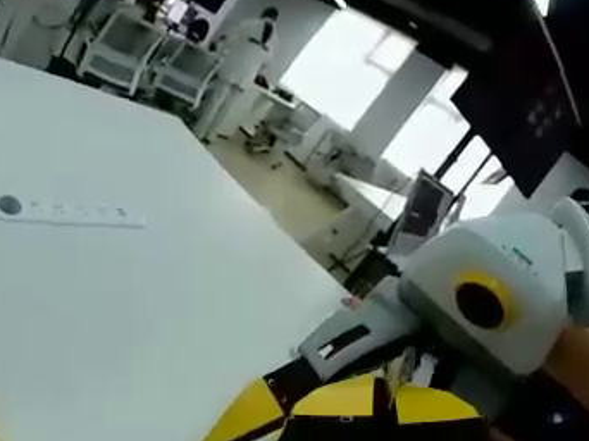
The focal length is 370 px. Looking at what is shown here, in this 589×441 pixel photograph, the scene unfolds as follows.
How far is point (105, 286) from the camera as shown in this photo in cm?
43.5

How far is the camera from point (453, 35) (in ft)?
11.870

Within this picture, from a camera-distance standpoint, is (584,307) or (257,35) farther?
(257,35)

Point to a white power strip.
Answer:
(62, 211)

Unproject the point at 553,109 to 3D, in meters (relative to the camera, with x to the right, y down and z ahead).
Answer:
(0.763, -0.342, 0.856)

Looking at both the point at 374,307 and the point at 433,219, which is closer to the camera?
the point at 374,307

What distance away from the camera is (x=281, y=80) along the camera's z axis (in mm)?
5704

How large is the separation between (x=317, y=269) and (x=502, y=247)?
0.790 meters

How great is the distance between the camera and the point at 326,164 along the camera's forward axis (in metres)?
5.135

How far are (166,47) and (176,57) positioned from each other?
6.02 inches

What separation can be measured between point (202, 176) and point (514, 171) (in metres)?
0.912

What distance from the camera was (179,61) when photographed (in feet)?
9.613

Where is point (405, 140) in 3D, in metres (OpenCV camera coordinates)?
(1.544, -1.139, 4.894)

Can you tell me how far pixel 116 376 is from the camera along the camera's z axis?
0.336 meters

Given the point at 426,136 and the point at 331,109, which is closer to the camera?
the point at 426,136

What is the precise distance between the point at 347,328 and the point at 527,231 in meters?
0.093

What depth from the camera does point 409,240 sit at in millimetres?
1002

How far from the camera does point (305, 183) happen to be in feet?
16.627
